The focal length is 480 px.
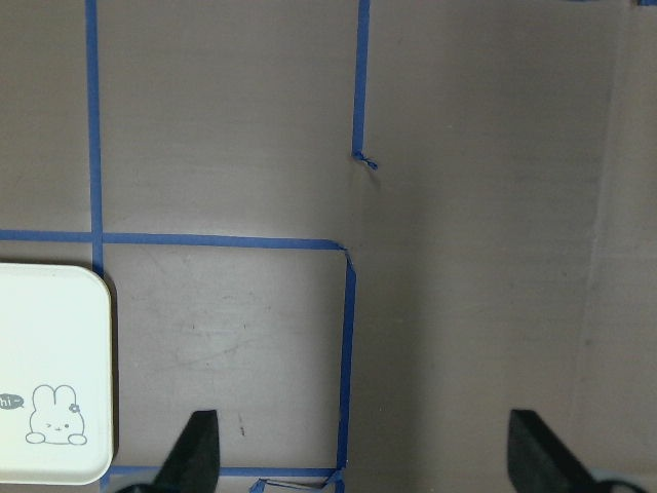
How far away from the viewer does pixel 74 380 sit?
0.47 m

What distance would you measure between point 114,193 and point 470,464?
0.45 meters

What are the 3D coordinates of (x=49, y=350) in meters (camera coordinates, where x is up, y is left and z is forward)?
(-0.099, 0.272, 0.460)

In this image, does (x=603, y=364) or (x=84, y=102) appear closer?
(x=84, y=102)

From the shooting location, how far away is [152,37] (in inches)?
16.74

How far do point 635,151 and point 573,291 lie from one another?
148mm

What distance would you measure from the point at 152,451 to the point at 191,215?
0.802 ft

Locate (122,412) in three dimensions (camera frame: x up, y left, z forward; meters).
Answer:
(-0.164, 0.208, 0.474)

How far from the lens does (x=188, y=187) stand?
1.461ft

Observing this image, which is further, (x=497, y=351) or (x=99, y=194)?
(x=497, y=351)

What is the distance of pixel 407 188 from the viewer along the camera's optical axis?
17.89 inches

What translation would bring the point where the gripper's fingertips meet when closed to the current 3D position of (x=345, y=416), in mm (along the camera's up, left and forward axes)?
(-114, -2, 325)

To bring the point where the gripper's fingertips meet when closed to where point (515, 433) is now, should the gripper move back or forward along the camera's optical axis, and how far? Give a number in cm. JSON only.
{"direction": "back", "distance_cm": 2.1}

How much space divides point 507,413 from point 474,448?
0.05m

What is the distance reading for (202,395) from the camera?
1.560 feet

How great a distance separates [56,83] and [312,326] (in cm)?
32.3

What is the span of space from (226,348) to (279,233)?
0.13 metres

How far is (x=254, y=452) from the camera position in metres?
0.49

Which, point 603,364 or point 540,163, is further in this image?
point 603,364

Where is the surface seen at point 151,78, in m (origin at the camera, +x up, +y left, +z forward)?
(0.154, 0.162, 0.430)

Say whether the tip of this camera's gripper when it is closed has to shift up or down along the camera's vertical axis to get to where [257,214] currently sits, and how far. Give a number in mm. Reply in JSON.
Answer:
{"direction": "up", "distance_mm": 90}

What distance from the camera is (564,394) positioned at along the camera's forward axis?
0.49 meters

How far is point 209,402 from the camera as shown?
47.7cm

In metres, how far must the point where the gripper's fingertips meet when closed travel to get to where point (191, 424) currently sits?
0.06

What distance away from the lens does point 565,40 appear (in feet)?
1.45
